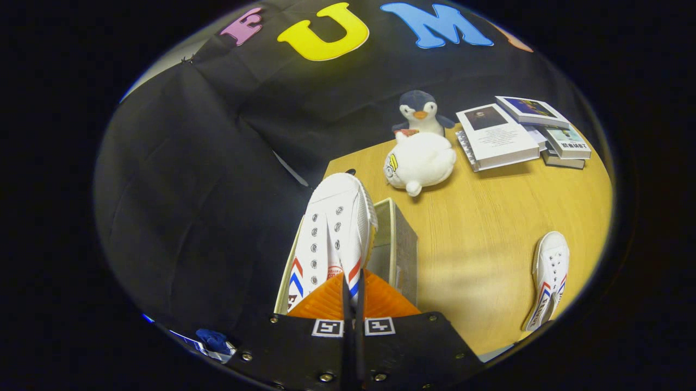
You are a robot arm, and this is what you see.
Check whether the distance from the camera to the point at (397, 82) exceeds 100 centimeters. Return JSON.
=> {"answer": false}
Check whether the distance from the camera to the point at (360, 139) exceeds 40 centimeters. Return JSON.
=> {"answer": true}
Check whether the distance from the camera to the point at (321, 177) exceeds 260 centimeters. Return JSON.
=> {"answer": false}
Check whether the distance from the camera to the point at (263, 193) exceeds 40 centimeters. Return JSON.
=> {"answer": true}
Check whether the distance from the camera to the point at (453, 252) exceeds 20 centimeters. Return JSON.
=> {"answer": true}
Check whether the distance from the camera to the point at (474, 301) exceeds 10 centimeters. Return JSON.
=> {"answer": true}
